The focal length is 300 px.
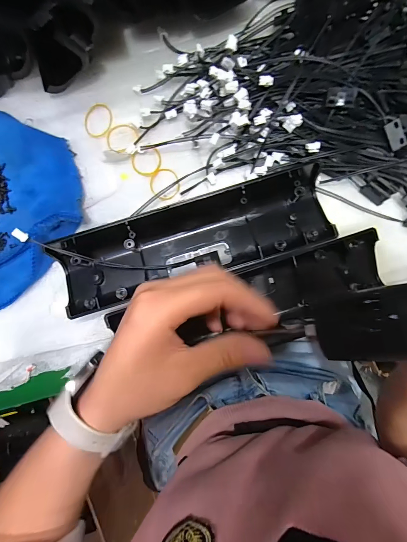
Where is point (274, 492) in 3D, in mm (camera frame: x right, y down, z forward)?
(52, 163, 214)

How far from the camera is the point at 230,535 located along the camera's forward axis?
0.193 metres

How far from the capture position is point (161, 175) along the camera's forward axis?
289 mm

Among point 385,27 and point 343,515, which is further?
point 385,27

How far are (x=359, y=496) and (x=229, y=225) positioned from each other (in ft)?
0.738

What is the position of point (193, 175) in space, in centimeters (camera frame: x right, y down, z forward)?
(-0.9, -9.2, 28.5)

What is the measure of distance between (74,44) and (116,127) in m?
0.067

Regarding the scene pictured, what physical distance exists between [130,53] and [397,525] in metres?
0.433

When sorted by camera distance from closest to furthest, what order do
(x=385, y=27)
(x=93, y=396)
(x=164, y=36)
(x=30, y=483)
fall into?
1. (x=93, y=396)
2. (x=30, y=483)
3. (x=385, y=27)
4. (x=164, y=36)

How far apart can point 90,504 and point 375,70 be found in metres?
0.728

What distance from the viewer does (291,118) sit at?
0.251 meters

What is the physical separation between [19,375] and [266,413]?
0.916 feet

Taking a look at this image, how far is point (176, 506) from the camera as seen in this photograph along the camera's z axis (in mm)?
238

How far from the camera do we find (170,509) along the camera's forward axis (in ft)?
0.783

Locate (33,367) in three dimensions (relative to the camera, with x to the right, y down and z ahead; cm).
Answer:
(-16.4, 9.3, 28.5)

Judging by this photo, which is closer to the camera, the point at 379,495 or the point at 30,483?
the point at 379,495

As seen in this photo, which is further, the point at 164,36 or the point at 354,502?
the point at 164,36

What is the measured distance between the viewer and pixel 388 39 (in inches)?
10.06

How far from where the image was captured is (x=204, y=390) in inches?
16.40

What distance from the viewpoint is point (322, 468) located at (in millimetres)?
220

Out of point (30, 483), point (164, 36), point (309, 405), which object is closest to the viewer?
point (30, 483)

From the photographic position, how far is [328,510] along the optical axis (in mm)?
187
